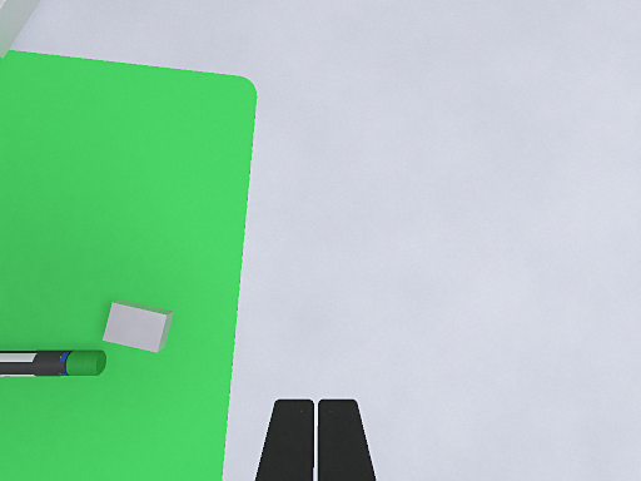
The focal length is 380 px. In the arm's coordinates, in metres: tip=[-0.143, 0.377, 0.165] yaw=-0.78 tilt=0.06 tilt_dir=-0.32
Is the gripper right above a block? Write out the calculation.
Block: at (138, 326)
Going straight down, the gripper lands at: (305, 331)
Gap right in the picture ≈ -0.084 m
Gap up in the picture ≈ 0.007 m
Picture right, in the arm's axes = (cos(yaw), sin(yaw)) = (cos(-0.78), sin(-0.78)) = (0.711, -0.703)
Picture up, in the arm's axes = (-sin(yaw), cos(yaw)) = (0.703, 0.711)
Move = gap right × picture right + gap up × picture up = -0.084 × (0.711, -0.703) + 0.007 × (0.703, 0.711) = (-0.055, 0.064) m
Target = tip + move = (-0.143, 0.377) + (-0.055, 0.064) = (-0.198, 0.441) m
Length of the move = √((-0.055)² + 0.064²) = 0.084 m
Lined up (within 0.02 m)? 0.084 ≥ 0.02, so no
